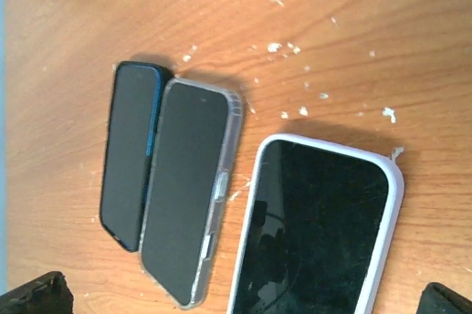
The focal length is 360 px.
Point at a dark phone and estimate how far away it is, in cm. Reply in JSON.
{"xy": [141, 82], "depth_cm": 27.8}
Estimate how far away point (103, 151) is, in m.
0.353
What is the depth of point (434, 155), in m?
0.143
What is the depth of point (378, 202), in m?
0.147
